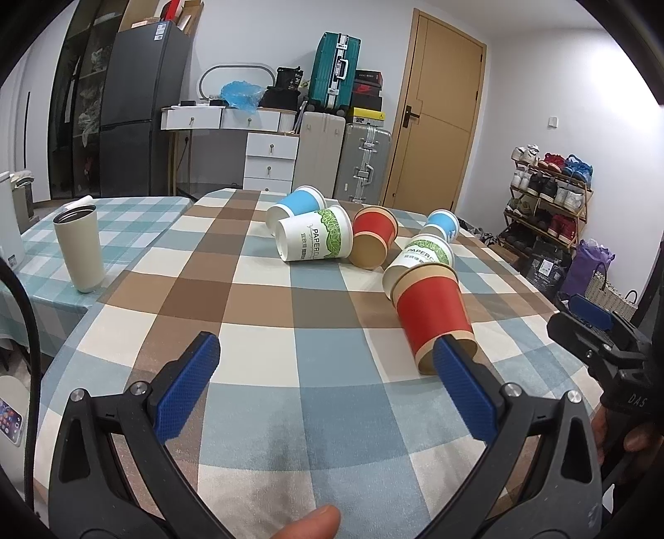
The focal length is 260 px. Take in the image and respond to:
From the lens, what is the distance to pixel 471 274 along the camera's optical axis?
0.441 metres

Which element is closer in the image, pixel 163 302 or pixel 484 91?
pixel 163 302

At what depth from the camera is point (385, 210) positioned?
0.425 m

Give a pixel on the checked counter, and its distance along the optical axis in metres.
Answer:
[332, 415], 0.171 metres

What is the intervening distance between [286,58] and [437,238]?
2.426m

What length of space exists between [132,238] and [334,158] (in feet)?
5.030

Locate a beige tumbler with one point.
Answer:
[81,249]

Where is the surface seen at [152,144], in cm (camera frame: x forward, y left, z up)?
(155.3, 139.9, 95.5)

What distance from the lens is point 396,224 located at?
0.426 m

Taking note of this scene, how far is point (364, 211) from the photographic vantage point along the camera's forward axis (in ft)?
1.409

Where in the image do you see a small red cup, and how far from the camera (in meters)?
[374,236], 0.362 meters

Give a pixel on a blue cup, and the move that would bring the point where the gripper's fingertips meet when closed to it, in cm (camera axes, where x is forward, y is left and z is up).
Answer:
(299,203), offset (29.7, 4.4, 13.6)

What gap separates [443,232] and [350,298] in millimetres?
279

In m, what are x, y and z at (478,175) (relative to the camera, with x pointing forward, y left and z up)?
(2.637, -1.905, 1.095)

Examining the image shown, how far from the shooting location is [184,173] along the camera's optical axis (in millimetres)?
2113

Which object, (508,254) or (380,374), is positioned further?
(508,254)

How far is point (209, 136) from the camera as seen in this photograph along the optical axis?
1.994 metres

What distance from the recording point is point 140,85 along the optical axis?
4.089 ft

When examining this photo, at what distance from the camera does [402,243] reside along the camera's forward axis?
0.512m

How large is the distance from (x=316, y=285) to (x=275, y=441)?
0.686 feet

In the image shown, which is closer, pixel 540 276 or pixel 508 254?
pixel 540 276

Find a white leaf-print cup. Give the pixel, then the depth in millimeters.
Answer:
(316,239), 347 millimeters
